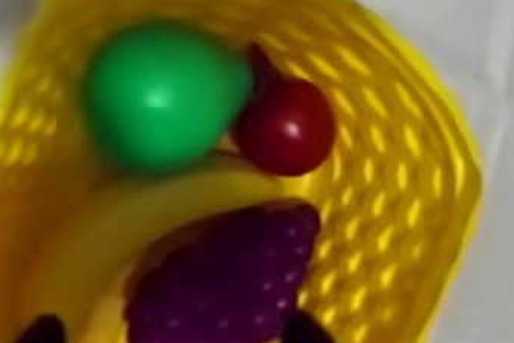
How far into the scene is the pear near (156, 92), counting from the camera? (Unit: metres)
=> about 0.222 m
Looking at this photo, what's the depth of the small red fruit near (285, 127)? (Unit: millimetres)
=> about 254 mm
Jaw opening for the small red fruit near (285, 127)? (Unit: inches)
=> about 1.7 in
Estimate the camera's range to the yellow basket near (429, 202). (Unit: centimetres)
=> about 23.6 cm
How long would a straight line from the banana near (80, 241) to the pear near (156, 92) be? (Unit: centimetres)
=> about 7.6 cm
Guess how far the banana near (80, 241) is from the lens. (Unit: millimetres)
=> about 255 mm
